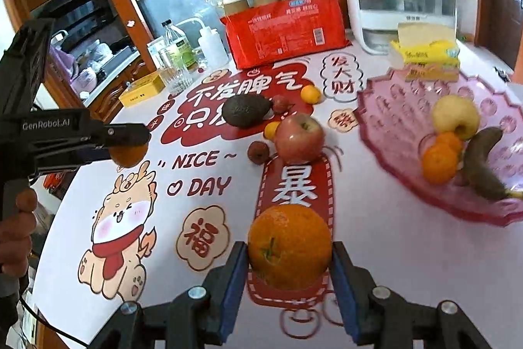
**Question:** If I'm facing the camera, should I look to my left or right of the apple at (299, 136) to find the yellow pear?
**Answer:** left

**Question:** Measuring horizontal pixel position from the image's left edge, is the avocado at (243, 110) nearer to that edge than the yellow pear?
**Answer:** yes

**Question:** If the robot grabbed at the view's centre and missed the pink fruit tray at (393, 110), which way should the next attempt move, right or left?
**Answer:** right

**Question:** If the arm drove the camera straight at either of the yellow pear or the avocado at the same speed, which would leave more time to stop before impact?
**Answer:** the avocado

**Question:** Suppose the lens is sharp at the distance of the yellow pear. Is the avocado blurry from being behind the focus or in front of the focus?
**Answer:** behind the focus

